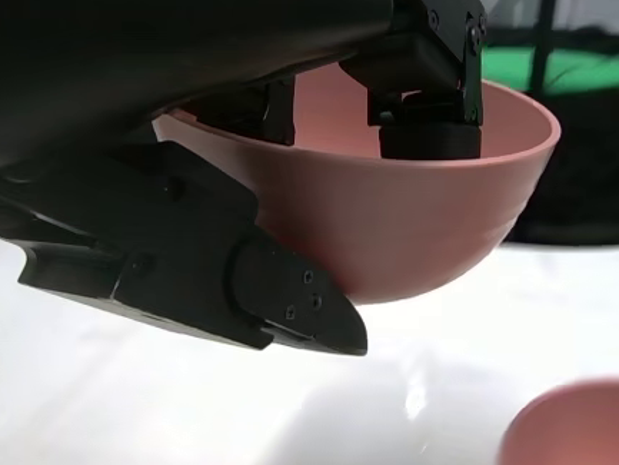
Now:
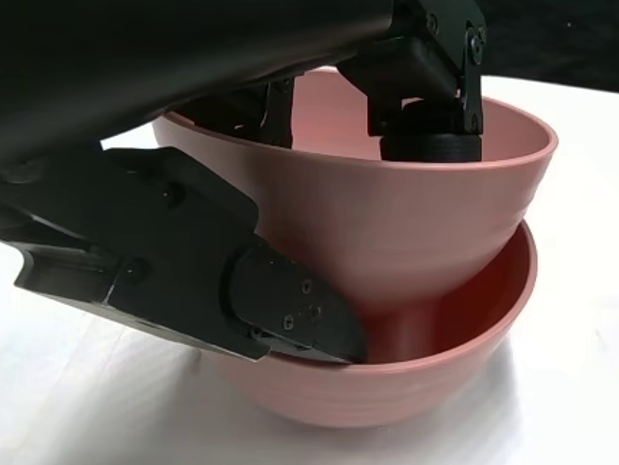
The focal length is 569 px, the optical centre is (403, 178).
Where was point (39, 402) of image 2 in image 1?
out of view
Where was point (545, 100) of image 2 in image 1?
out of view
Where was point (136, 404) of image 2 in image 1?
out of view
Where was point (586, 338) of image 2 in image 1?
out of view
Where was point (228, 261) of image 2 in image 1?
on the gripper
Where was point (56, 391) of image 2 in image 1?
out of view
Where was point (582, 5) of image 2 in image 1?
out of view
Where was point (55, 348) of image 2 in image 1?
out of view
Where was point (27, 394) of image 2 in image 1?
out of view
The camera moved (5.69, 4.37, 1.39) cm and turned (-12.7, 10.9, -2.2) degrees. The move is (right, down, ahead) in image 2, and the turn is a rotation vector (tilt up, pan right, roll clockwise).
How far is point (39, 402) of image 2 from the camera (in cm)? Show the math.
Match in image 1: out of view, so can't triangulate
Depth by eye ≈ 17.5 cm
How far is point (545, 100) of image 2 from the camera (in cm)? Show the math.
Match in image 1: out of view, so can't triangulate
Depth by eye ≈ 49.7 cm
